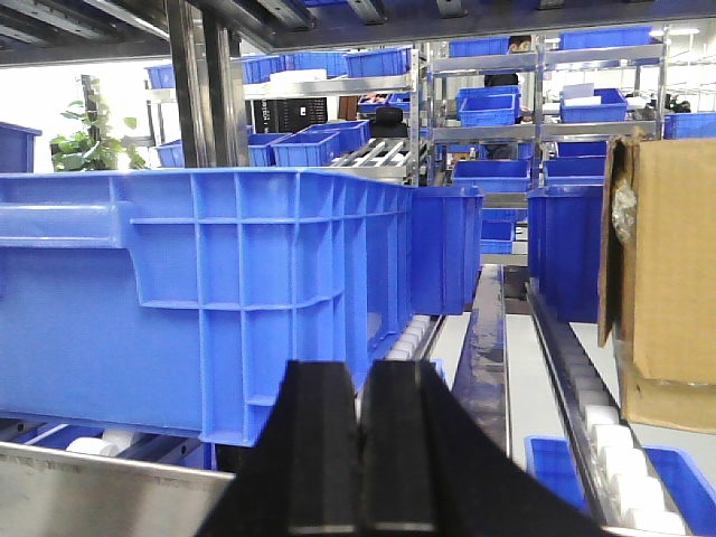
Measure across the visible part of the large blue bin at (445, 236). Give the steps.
True span ≈ 16.9 cm
Edge pixels: (444, 313), (447, 186)
Apparent span = √((447 − 444)² + (313 − 186)²) = 127 px
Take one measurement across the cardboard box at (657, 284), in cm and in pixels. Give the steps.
True span ≈ 19.7 cm
Edge pixels: (657, 141), (657, 424)
Apparent span = 424 − 141 = 283 px
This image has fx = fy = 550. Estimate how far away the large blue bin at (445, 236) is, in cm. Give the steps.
Distance = focal length × true span ÷ apparent span = 550 × 16.9 ÷ 127 = 73.2 cm
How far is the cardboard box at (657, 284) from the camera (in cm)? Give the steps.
Distance = focal length × true span ÷ apparent span = 550 × 19.7 ÷ 283 = 38.3 cm
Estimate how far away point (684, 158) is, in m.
0.366
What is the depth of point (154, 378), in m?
0.357
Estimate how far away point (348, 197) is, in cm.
40.5
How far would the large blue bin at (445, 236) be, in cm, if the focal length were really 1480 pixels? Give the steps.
Distance = focal length × true span ÷ apparent span = 1480 × 16.9 ÷ 127 = 196.9 cm
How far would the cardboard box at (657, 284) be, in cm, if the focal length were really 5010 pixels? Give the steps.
Distance = focal length × true span ÷ apparent span = 5010 × 19.7 ÷ 283 = 348.8 cm
